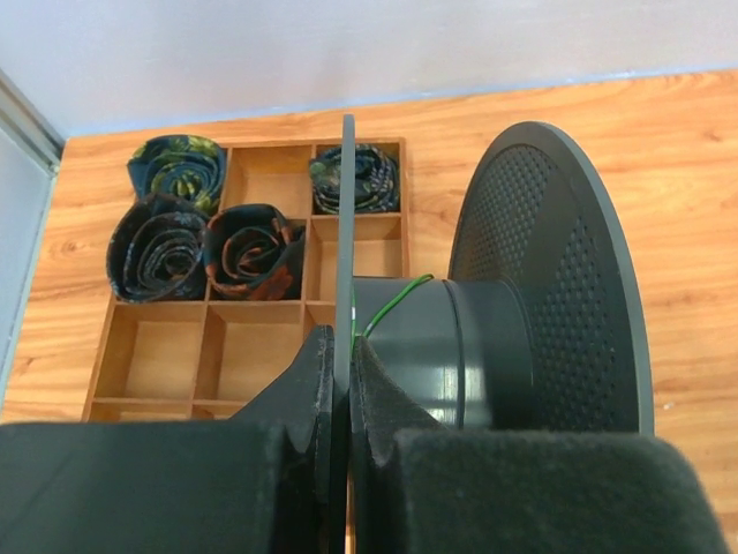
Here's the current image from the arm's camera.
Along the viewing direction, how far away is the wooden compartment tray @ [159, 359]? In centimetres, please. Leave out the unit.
44.4
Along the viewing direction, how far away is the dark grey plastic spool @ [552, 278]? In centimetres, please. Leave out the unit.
14.6
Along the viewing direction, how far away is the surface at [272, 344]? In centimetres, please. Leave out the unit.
44.6
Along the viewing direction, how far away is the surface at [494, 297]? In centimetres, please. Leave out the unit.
17.2
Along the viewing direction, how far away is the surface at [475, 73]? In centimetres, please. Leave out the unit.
54.3
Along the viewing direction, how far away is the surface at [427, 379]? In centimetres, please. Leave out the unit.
15.9
